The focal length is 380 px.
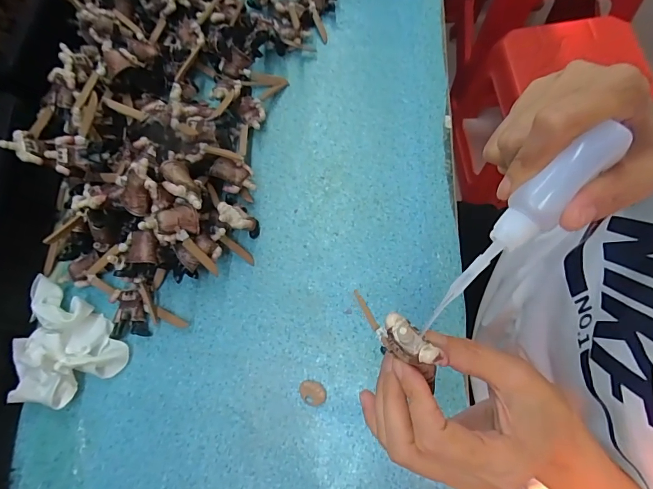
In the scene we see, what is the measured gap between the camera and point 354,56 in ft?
1.504

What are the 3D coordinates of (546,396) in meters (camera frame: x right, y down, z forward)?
(0.114, 0.079, 0.199)

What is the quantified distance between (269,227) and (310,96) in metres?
0.170

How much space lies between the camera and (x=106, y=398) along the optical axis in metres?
0.353

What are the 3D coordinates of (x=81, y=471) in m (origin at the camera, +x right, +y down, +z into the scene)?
(-0.222, 0.206, 0.338)

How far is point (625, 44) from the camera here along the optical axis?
2.776ft

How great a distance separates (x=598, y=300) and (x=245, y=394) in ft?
0.973

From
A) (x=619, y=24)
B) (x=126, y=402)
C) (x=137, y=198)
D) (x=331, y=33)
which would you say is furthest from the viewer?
(x=619, y=24)

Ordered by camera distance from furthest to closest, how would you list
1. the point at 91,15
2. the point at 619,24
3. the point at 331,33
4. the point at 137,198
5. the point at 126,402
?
the point at 619,24 → the point at 331,33 → the point at 91,15 → the point at 126,402 → the point at 137,198

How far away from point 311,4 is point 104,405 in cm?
49.8

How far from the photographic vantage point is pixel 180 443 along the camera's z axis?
34.0cm

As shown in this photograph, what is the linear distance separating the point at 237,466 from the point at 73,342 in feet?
0.622

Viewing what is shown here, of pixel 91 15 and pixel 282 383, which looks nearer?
pixel 282 383

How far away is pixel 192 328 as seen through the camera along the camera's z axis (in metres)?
0.370

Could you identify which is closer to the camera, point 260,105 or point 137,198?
point 137,198

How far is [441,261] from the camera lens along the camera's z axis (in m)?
0.375

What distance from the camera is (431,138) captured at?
417mm

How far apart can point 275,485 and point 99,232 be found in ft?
0.916

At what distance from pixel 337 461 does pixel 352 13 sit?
50.2 cm

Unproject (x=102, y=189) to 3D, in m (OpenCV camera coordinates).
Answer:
(-0.204, -0.050, 0.340)

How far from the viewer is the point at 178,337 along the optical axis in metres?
0.368

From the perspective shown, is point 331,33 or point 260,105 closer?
point 260,105

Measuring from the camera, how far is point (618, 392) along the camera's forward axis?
238 millimetres
